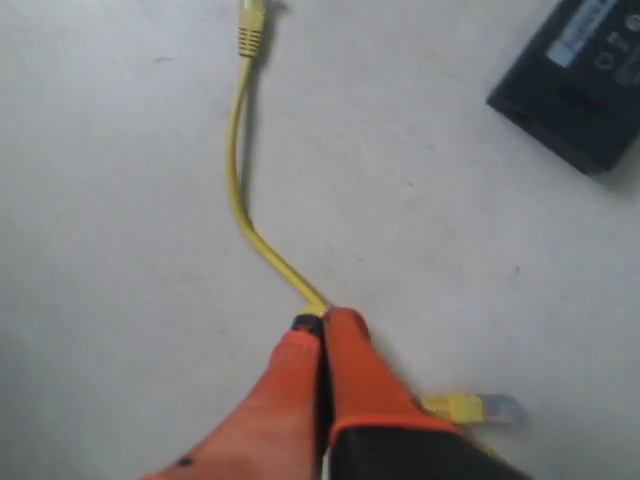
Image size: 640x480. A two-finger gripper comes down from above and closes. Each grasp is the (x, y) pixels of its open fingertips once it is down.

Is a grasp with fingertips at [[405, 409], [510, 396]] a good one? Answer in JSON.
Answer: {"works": false, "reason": "slips"}

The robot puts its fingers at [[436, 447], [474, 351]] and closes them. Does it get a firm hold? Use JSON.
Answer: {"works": true}

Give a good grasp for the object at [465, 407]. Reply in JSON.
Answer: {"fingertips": [[449, 437], [464, 363]]}

